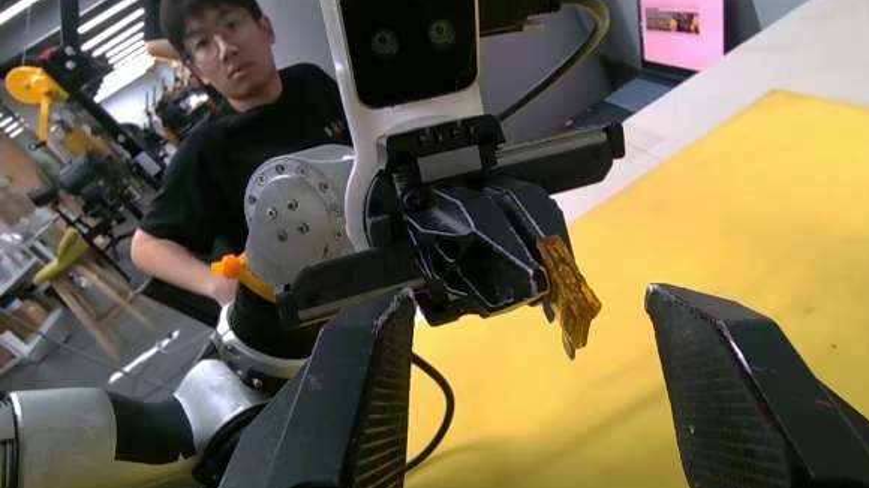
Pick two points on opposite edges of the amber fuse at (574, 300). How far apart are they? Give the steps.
Physical size: about 2.1 cm
Edges: (552, 236), (587, 338)
Size in pixels = sqrt((587 - 552)^2 + (338 - 236)^2) = 108 px
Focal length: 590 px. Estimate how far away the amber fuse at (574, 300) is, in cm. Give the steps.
Distance = focal length * physical size / size in pixels = 590 * 2.1 / 108 = 11.5 cm
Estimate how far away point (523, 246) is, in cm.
11.9
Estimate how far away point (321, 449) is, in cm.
6.1
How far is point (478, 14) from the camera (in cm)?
17.0
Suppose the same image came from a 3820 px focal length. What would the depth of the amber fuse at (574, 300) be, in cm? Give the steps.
Distance = focal length * physical size / size in pixels = 3820 * 2.1 / 108 = 74.3 cm
